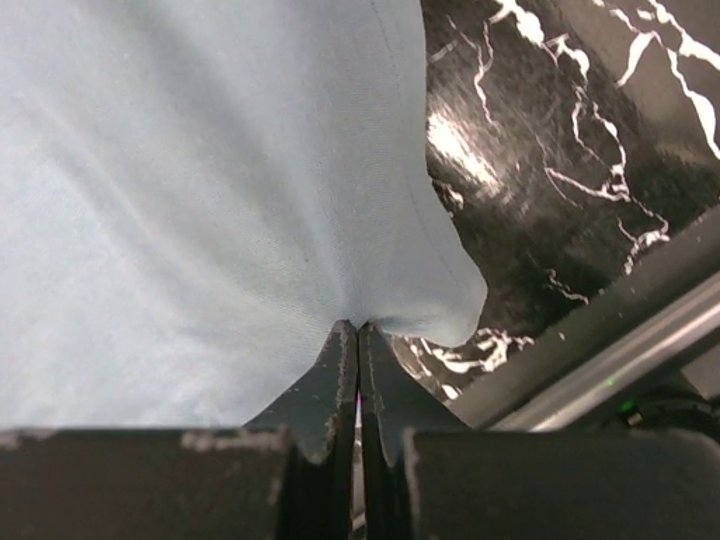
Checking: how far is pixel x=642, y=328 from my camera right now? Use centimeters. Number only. 28
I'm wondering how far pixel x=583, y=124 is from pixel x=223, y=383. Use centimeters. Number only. 20
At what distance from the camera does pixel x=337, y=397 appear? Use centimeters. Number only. 9
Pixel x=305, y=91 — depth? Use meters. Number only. 0.21
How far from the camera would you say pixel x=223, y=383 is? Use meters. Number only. 0.27
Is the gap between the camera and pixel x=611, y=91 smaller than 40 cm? Yes
